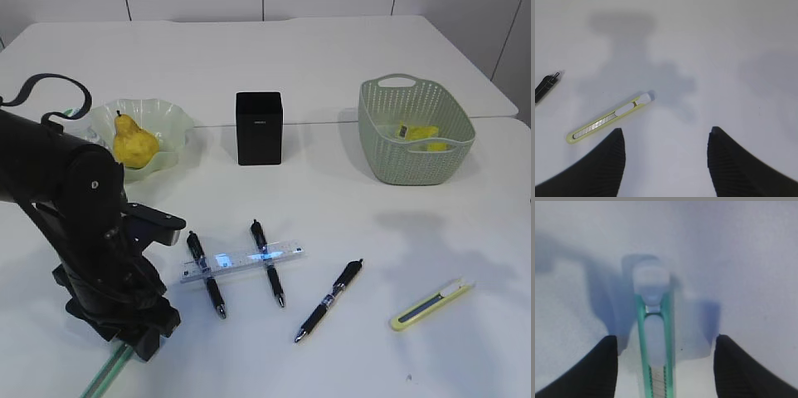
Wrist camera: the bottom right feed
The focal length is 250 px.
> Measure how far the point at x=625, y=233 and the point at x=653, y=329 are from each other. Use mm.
43mm
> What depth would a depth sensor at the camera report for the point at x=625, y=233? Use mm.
101mm
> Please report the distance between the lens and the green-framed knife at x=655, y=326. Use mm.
112mm
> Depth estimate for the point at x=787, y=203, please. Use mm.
100mm
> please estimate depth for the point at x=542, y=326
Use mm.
117mm
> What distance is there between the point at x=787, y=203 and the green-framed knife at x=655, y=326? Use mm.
74mm
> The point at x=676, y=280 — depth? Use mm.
112mm
